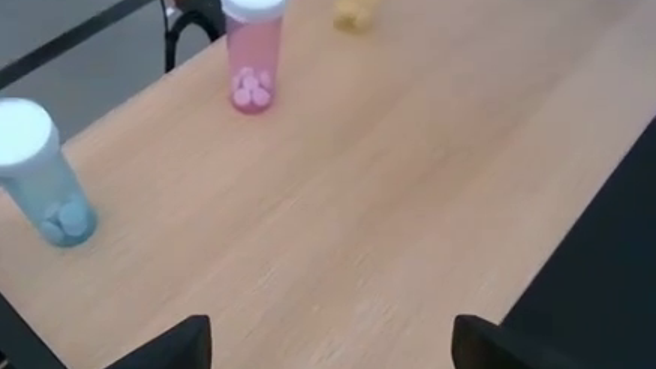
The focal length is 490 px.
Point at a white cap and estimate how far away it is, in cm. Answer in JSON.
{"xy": [9, 134], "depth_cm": 15.0}
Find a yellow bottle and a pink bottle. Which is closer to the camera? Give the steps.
Yellow bottle: pixel (353, 5), depth ≈ 25.5 cm
Pink bottle: pixel (260, 42), depth ≈ 20.0 cm
Depths: 20.0 < 25.5
Answer: pink bottle
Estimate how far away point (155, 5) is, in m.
1.690
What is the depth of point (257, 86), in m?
0.223
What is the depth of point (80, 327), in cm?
18.6
